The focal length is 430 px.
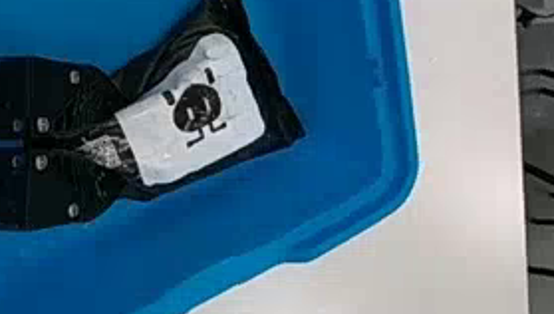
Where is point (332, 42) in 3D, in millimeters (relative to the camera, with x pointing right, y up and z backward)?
(28, 58, -216)

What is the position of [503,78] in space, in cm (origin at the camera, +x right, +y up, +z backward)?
(18.5, 6.5, -35.5)

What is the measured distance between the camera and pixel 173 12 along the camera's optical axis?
21.9 cm

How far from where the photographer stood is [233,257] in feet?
0.644

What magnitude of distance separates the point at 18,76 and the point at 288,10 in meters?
0.141

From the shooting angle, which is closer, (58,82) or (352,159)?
(58,82)

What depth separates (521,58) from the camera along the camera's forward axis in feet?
5.072

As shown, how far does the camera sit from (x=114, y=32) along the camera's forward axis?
208mm

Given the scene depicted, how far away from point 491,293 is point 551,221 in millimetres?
1616

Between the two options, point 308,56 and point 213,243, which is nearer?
point 213,243

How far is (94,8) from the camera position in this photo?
201mm

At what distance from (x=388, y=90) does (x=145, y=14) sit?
12.6 centimetres

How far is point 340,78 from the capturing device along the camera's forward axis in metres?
0.222

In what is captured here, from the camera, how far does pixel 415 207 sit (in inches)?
13.55

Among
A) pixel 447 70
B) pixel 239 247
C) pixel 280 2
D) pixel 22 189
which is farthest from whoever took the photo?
pixel 447 70

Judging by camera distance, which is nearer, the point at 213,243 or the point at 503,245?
the point at 213,243

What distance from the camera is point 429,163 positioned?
34.0 cm

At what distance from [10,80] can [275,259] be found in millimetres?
130

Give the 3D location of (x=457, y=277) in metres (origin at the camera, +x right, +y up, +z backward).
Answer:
(0.160, -0.107, -0.390)

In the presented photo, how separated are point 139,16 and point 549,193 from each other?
6.523 ft

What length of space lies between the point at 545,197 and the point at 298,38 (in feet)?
6.267

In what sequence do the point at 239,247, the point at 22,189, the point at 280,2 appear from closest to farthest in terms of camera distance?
the point at 22,189 → the point at 239,247 → the point at 280,2

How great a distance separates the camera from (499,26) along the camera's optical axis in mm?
339
